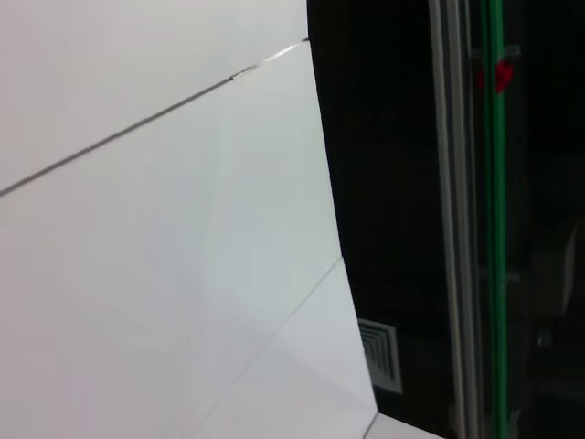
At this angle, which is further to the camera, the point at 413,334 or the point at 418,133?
the point at 413,334

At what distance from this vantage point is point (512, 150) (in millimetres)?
2218

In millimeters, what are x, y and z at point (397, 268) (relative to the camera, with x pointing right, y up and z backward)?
(551, -230, -2782)

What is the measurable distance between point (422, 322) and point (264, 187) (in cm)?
225.4

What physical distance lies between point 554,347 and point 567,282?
419mm

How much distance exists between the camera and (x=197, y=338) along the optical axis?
69.6cm

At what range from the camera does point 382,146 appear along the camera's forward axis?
8.232 feet

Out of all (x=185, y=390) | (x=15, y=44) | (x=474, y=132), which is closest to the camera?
(x=15, y=44)

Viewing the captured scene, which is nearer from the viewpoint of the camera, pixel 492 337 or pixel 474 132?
pixel 474 132

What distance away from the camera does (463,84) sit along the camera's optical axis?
2105mm

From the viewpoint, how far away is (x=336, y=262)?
1.010 meters

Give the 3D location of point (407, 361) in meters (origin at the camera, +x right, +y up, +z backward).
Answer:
(0.657, -0.761, -3.053)

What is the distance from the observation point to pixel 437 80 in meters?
2.135

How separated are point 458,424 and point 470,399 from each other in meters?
0.202

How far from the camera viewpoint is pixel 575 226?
2.322m

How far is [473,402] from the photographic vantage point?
2.777 meters

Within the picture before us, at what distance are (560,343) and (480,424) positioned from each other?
0.592m

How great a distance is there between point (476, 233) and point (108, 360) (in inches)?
82.49

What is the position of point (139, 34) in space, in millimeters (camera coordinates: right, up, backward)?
(-151, 194, -577)

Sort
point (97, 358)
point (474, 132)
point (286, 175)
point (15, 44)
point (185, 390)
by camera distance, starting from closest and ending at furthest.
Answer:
1. point (15, 44)
2. point (97, 358)
3. point (185, 390)
4. point (286, 175)
5. point (474, 132)

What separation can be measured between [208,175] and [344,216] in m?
2.177

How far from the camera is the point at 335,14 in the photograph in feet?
7.719

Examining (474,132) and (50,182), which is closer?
(50,182)
